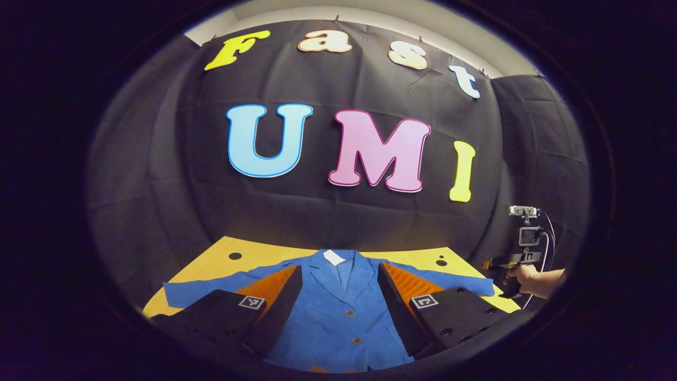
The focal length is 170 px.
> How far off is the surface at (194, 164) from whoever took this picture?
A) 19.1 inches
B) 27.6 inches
A) 19.1 inches
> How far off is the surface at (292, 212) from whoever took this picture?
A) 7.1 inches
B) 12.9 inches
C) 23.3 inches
C) 23.3 inches
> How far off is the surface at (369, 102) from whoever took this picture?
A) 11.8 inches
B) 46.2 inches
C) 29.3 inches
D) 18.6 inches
D) 18.6 inches
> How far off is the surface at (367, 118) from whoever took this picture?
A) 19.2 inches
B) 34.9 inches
A) 19.2 inches
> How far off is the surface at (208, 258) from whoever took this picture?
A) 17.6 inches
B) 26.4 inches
A) 17.6 inches
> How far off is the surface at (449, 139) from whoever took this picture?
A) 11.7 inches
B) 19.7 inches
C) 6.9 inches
B) 19.7 inches
